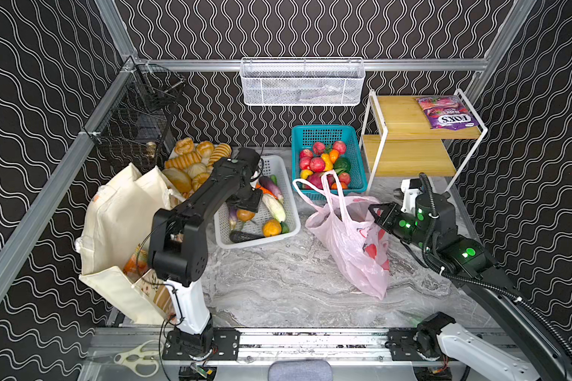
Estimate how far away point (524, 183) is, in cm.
79.7
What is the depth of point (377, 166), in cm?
89.5
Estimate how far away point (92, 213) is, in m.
0.708
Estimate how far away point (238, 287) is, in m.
0.860
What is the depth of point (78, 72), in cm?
71.6
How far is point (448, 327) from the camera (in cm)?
64.8
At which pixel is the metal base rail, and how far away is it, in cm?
(361, 345), 76.8 cm
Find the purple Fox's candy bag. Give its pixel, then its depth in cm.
(449, 111), 82.2 cm
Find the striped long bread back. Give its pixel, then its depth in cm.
(181, 161), 113.2 cm
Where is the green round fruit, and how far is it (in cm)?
(341, 164), 109.5 cm
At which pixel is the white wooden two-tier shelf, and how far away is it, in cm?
(403, 135), 80.5 cm
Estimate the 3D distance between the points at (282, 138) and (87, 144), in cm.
71.3
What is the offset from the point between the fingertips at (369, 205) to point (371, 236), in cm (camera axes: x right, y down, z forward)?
1.7, 9.1, 4.4
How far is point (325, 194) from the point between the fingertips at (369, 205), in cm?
12.3
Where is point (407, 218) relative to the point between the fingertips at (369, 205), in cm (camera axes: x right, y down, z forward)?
5.4, 1.7, -11.6
